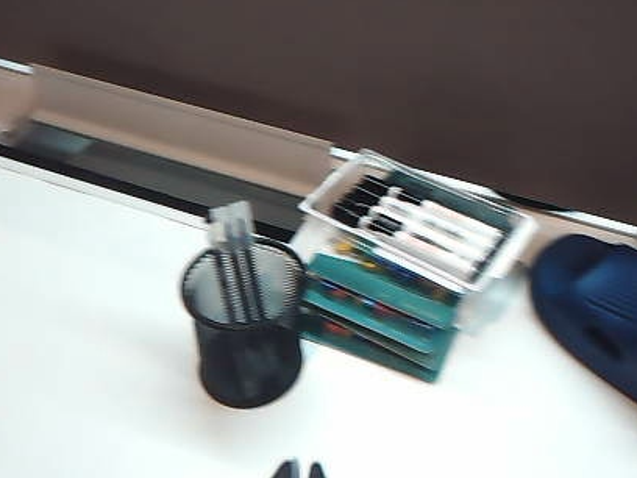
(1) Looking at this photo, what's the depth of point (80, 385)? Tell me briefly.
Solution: The depth is 57.0 cm.
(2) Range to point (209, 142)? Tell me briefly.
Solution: It's about 77.2 cm away.
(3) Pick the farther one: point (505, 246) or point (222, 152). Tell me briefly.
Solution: I think point (222, 152).
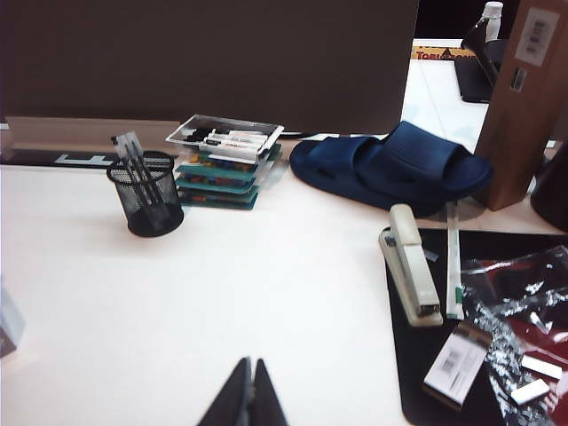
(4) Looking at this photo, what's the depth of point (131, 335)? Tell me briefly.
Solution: The depth is 46.0 cm.
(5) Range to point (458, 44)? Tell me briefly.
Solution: It's about 122.6 cm away.
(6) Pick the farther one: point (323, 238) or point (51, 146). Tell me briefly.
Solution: I think point (51, 146).
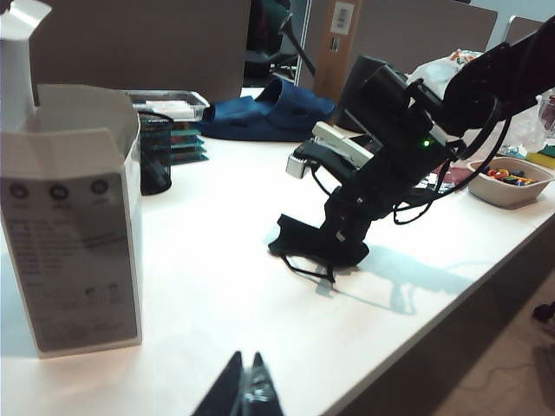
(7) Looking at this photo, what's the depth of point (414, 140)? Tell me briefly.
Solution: The depth is 39.3 cm.
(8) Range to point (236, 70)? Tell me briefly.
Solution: It's about 95.0 cm away.
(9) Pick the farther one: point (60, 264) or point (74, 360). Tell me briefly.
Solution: I think point (74, 360).
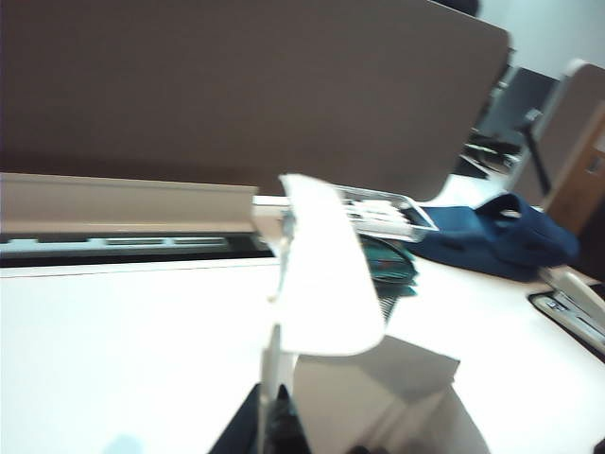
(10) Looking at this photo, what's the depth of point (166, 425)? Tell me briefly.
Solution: The depth is 33.1 cm.
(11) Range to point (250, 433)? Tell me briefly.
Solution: It's about 8.0 cm away.
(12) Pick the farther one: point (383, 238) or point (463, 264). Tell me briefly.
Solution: I think point (463, 264).
